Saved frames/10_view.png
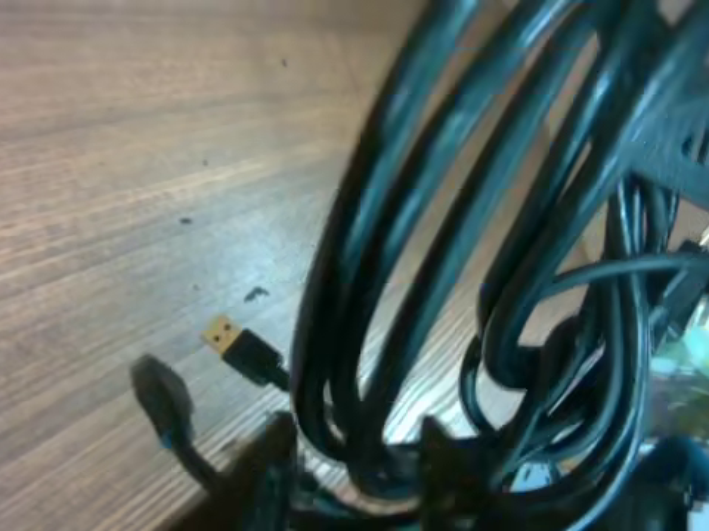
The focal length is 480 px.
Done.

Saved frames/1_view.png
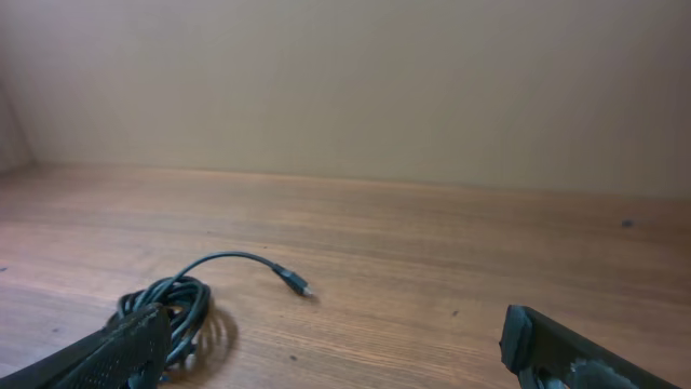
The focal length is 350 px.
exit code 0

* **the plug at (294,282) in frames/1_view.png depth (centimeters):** 37.2
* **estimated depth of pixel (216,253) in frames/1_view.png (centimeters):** 44.8
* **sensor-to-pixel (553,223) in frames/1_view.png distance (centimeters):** 48.4
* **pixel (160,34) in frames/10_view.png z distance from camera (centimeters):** 29.1
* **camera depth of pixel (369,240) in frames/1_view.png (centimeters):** 47.0
